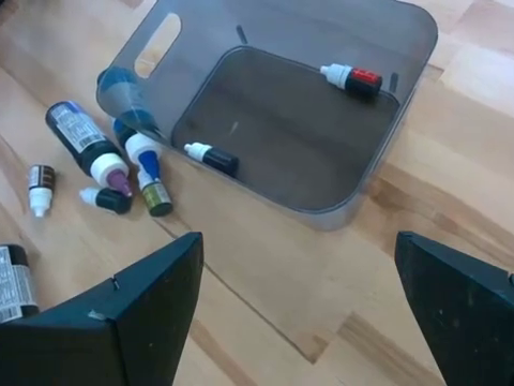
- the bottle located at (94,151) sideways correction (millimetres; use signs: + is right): -161
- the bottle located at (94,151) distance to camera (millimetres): 291
